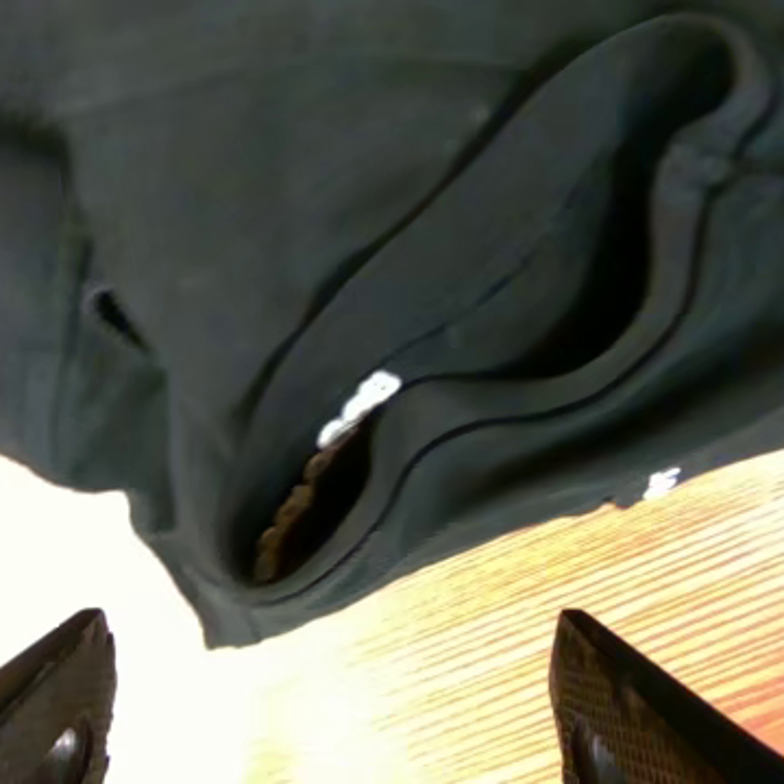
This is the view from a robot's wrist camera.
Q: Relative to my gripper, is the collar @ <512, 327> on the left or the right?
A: Right
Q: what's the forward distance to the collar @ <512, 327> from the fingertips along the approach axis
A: 87 mm
